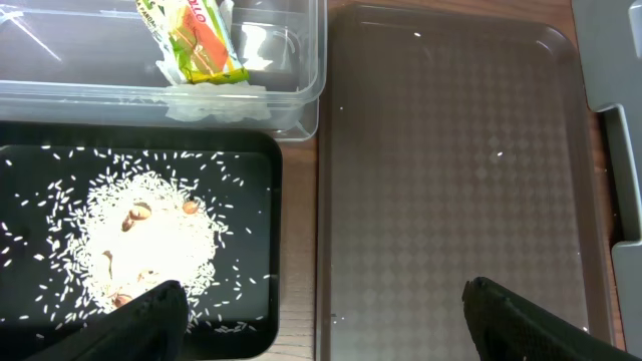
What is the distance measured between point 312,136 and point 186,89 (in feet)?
0.431

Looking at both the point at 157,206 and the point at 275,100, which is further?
the point at 157,206

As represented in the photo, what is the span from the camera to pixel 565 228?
1.137ft

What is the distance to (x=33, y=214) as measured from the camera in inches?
11.25

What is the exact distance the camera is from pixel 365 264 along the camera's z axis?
0.315 metres

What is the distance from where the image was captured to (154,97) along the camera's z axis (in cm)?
23.1

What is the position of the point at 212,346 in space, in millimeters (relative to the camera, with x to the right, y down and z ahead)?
(-96, 142, 277)

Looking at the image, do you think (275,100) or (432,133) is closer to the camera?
(275,100)

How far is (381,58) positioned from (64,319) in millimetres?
387

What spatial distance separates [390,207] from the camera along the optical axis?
12.91 inches

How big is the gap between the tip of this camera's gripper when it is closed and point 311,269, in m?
0.221

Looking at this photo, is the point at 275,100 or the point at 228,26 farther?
the point at 228,26

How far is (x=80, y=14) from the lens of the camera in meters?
0.322

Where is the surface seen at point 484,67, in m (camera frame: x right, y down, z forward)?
(0.183, -0.129, 0.369)

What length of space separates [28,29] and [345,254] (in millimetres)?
376

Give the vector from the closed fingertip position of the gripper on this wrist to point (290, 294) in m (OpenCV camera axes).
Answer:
(-0.030, 0.072, 0.209)

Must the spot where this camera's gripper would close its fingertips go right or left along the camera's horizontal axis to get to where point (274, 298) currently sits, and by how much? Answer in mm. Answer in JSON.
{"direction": "left", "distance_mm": 44}

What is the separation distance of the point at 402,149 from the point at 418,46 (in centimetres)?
12.2

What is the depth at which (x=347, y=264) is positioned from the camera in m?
0.313

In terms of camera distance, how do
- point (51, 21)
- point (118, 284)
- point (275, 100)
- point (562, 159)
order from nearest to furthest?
point (275, 100) < point (118, 284) < point (51, 21) < point (562, 159)

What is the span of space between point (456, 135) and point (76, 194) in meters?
0.377

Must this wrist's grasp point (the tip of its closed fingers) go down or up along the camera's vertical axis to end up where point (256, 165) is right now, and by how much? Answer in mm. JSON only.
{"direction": "up", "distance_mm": 48}

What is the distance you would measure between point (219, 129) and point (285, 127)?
0.194 ft

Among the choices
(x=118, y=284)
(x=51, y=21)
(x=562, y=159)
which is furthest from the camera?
(x=562, y=159)

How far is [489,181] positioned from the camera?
346mm

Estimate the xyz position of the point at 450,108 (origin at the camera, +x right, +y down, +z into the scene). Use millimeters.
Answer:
(139, -79, 355)

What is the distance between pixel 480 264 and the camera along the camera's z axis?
32.9 cm
